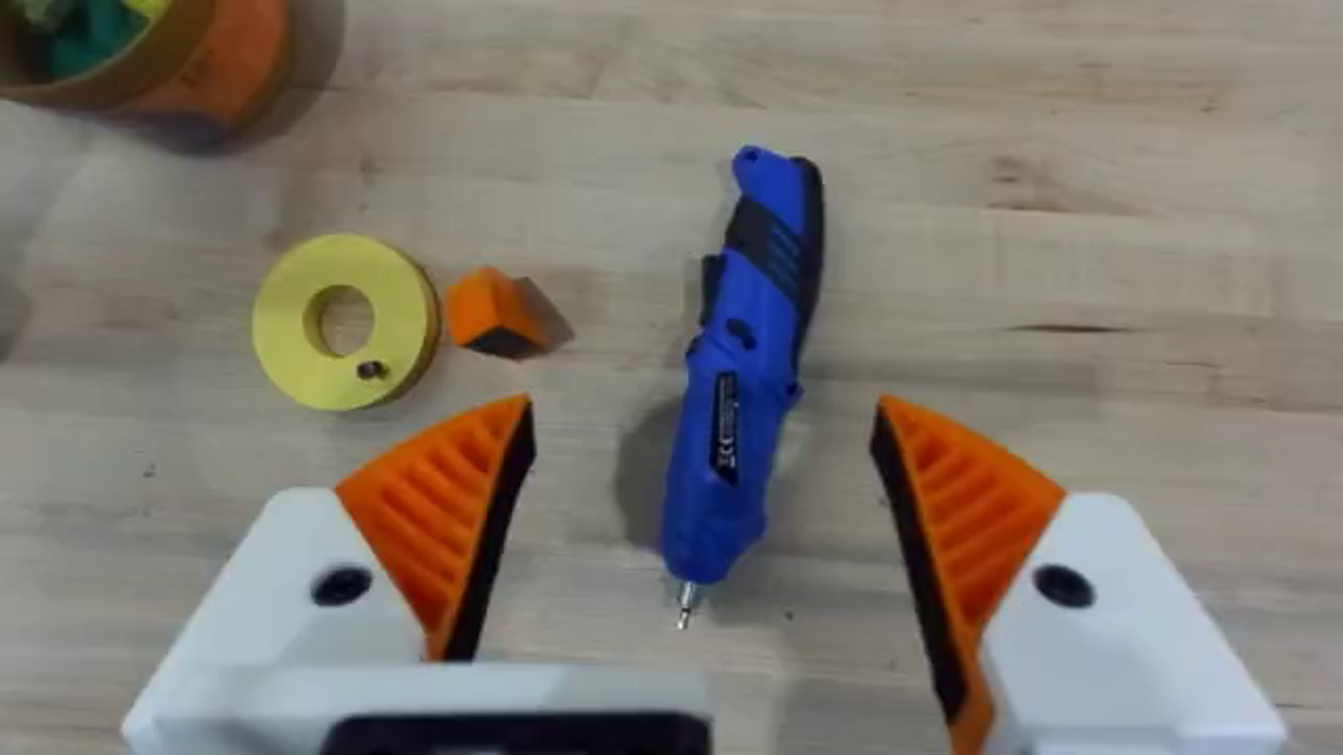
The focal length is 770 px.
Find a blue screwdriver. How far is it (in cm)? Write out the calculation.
Location: (739, 378)
Edges: (705, 583), (782, 156)
Apparent span = sqrt((782 - 705)^2 + (583 - 156)^2) = 434 px
Real span: about 20.0 cm
Depth = focal length * real span / apparent span = 770 * 20.0 / 434 = 35.5 cm
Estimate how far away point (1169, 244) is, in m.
0.38
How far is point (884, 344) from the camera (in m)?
0.39
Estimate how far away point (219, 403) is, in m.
0.40
